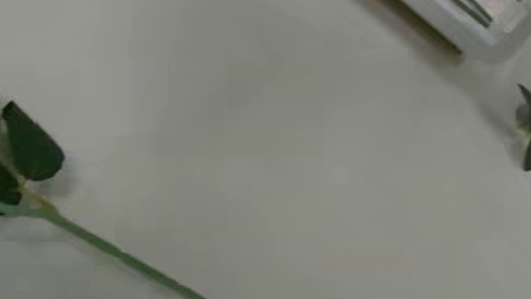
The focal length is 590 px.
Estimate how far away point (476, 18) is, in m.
0.68
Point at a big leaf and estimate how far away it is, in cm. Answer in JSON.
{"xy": [30, 147], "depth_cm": 29.4}
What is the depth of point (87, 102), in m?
0.36
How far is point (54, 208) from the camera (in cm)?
29.2
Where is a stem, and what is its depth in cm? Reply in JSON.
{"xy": [51, 214], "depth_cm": 28.8}
